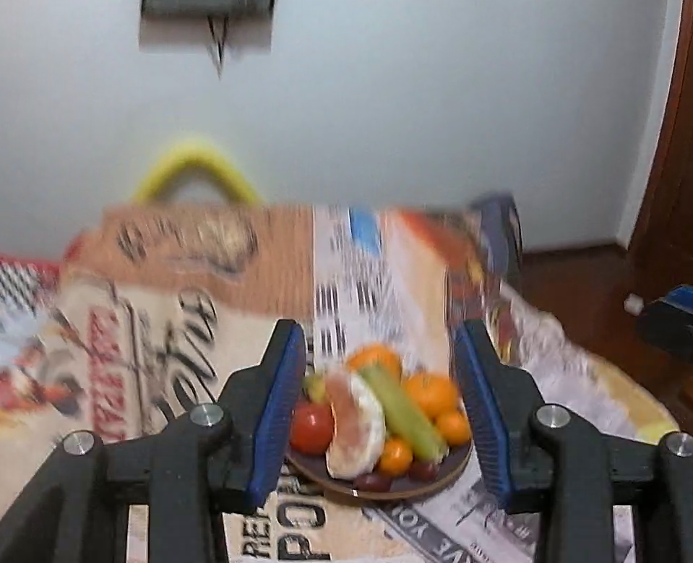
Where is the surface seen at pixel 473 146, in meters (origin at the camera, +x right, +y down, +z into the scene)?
(0.476, -0.502, 1.565)

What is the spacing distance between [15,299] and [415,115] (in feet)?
4.32

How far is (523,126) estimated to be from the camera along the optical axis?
5.178 feet

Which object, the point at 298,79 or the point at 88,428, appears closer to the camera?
the point at 88,428

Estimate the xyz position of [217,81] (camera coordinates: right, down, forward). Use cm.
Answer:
(-40.2, -59.1, 121.0)

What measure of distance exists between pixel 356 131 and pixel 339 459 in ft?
4.08

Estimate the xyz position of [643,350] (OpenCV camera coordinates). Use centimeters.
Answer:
(113.8, 31.2, 144.1)

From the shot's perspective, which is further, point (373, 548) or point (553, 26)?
point (553, 26)

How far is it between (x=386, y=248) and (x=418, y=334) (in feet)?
0.59

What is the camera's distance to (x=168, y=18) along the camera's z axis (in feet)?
3.49

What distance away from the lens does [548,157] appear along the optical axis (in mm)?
1695

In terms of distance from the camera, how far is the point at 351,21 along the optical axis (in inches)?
47.75

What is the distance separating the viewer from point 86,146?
1183mm

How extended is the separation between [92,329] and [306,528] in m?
0.32

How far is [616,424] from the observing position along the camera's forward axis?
43.2cm

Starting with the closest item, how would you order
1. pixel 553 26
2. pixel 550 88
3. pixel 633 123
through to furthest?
pixel 553 26 < pixel 550 88 < pixel 633 123

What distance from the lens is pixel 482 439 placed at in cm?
8.4

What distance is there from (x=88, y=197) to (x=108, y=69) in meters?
0.42

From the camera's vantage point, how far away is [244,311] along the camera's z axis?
572 mm

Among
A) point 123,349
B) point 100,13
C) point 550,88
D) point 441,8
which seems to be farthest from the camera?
point 550,88

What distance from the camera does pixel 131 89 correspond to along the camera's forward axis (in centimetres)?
114.2

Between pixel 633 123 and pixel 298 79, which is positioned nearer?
pixel 298 79

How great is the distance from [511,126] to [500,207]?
34.1cm
